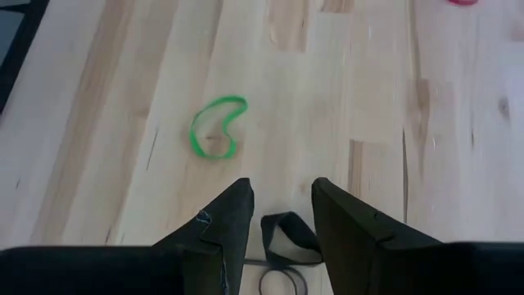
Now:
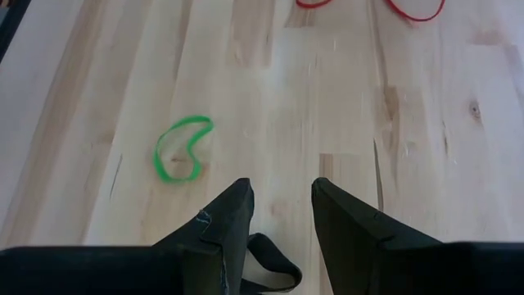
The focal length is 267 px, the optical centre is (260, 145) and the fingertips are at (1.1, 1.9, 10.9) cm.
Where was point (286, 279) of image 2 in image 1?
[313, 255]
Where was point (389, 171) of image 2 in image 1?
[416, 160]
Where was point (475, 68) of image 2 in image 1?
[509, 64]
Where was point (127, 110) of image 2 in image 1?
[162, 85]
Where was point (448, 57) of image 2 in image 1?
[482, 51]
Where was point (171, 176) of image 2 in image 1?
[206, 153]
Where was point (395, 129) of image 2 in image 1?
[424, 121]
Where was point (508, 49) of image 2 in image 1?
out of view
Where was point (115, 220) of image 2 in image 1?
[152, 191]
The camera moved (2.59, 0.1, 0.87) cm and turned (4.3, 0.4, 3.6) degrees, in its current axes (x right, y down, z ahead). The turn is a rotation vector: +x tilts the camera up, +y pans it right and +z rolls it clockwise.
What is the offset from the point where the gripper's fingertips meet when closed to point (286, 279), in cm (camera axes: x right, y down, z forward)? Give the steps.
Same point in image 1: (313, 255)
Lens distortion: small
Without the rotation = (313, 255) rotated by (-4.3, -0.4, -3.6) degrees = (321, 275)
Shift in x = 321 - 286 = 35 px
Pixels from centre = 321 - 260 = 61 px
Depth = (focal length · move right - pixels from centre · move ahead) / shift = (267 · 2.59 - 61 · 0.87) / 35 = (691.53 - 53.07) / 35 = 638.46 / 35 = 18.2 cm
Right of the camera = (x - centre x) · depth / focal length = (286 - 260) · 18.2 / 267 = 1.8 cm
Down from the camera = (y - centre y) · depth / focal length = (279 - 145) · 18.2 / 267 = 9.1 cm
From the fingertips = (right, down, depth) - fingertips = (1.8, 9.1, 18.2) - (1.1, 1.9, 10.9) = (0.7, 7.2, 7.3) cm
Would closing now pinch that exact spot? no
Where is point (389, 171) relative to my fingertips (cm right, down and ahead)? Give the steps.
Same point in image 1: (416, 160)
Lens distortion: small
Without the rotation = (416, 160) rotated by (-4.3, -0.4, -3.6) degrees = (416, 170)
Shift in x = 416 - 389 = 27 px
Pixels from centre = 416 - 260 = 156 px
Depth = (focal length · move right - pixels from centre · move ahead) / shift = (267 · 2.59 - 156 · 0.87) / 27 = (691.53 - 135.72) / 27 = 555.81 / 27 = 20.6 cm
Right of the camera = (x - centre x) · depth / focal length = (389 - 260) · 20.6 / 267 = 10.0 cm
Down from the camera = (y - centre y) · depth / focal length = (171 - 145) · 20.6 / 267 = 2.0 cm
From the fingertips = (right, down, depth) - fingertips = (10.0, 2.0, 20.6) - (1.1, 1.9, 10.9) = (8.9, 0.1, 9.7) cm
Would closing now pinch that exact spot? no
